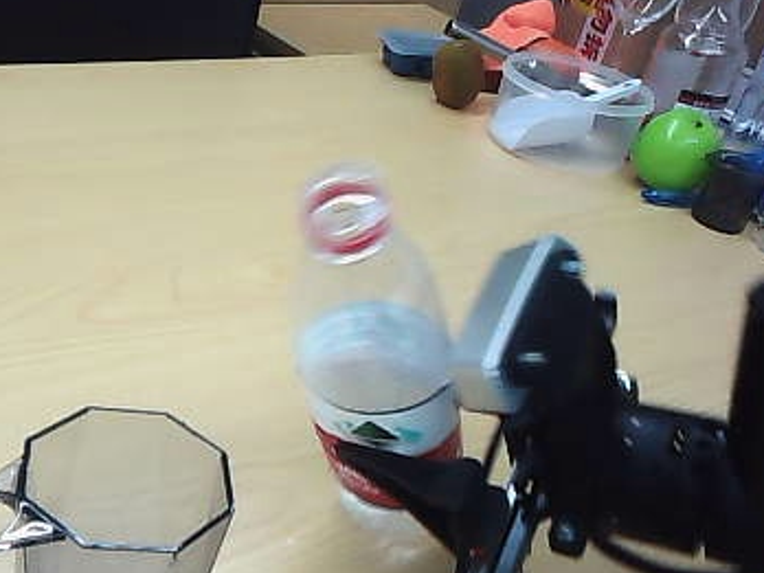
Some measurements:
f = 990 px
(1) To get the green ball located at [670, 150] sliding away from the mug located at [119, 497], which side of it do I hit, left or right, camera view?
Solution: left
(2) Which statement about distance from the camera is true: the green ball is nearer or the mug is nearer?
Solution: the mug is nearer
(3) Tapping the kiwi on its left side as the camera sees it: will that move the kiwi away from the green ball?
Solution: no
(4) After rotating the photo 90 degrees counterclockwise, is the kiwi higher or lower than the mug?
Solution: higher
(5) Does reaching the mug with the camera take a longer move than reaching the kiwi?
Solution: no
(6) Once the picture is rotated 180 degrees, which would have the smaller top-origin y pixel value, the mug or the kiwi?
Solution: the mug
